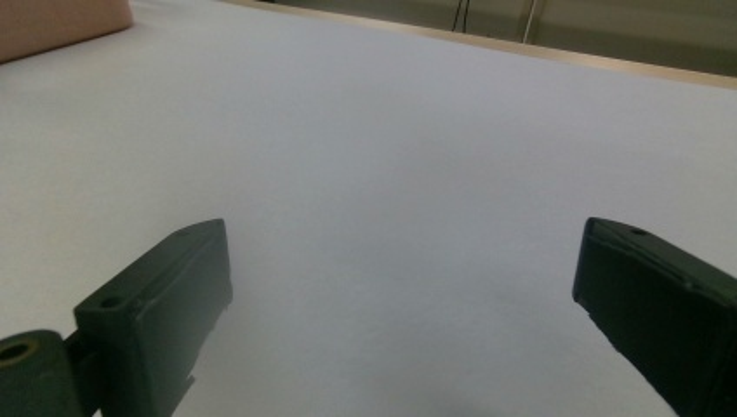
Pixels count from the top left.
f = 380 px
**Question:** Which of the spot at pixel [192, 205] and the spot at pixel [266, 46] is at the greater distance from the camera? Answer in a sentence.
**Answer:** The spot at pixel [266, 46] is further away.

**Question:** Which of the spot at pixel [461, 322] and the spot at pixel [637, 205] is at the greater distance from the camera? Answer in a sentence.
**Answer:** The spot at pixel [637, 205] is further away.

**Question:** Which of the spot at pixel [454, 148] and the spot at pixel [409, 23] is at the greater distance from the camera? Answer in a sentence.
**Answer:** The spot at pixel [409, 23] is further away.

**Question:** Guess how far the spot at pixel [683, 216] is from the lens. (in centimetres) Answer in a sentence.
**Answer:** It's 20.1 centimeters away.

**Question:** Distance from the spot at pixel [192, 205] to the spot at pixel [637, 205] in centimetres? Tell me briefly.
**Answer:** Somewhere around 24.4 centimeters.

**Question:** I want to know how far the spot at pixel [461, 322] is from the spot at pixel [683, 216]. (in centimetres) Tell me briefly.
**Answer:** Around 14.7 centimeters.

